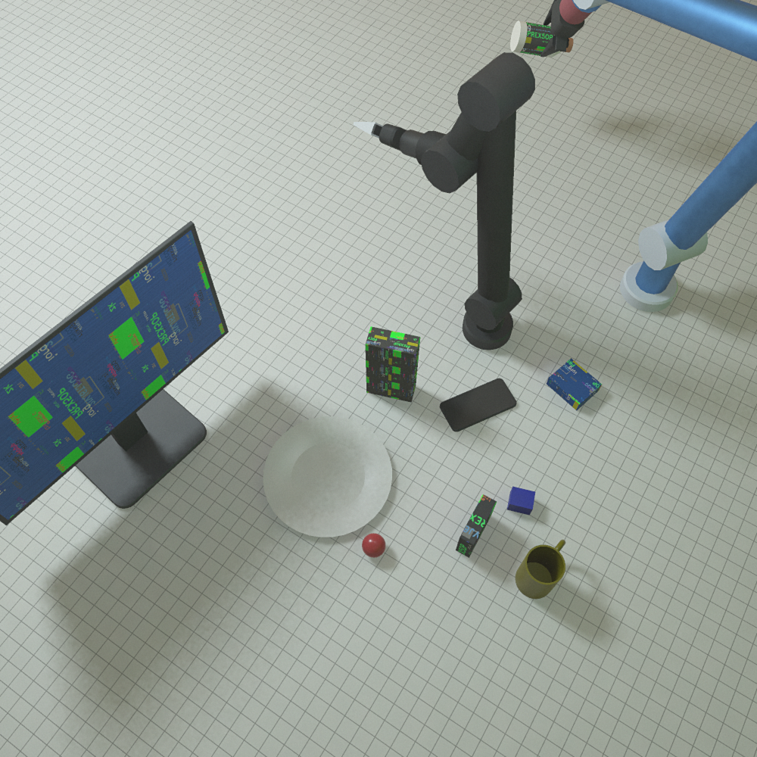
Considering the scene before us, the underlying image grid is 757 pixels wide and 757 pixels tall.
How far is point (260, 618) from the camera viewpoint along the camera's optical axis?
1299 mm

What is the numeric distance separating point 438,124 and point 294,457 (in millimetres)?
955

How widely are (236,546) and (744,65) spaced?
5.848 feet

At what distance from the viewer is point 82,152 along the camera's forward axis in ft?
6.014

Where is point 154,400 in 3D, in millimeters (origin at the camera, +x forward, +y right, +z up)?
(1493, -446, -43)

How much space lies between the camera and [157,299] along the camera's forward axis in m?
1.217

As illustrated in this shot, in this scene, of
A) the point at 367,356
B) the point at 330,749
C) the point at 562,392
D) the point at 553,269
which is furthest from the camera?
the point at 553,269

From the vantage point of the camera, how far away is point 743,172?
1211 mm

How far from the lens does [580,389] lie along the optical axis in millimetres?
1485

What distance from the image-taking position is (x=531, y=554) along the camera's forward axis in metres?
1.286

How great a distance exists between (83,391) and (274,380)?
0.411 meters

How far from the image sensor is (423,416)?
1487 millimetres

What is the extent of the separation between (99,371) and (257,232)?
0.619m

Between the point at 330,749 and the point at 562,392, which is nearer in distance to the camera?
the point at 330,749

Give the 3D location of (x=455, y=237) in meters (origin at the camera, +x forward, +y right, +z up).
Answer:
(1.707, 0.174, 0.320)

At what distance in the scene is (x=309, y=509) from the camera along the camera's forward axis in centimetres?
138.8

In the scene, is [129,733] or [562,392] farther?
[562,392]
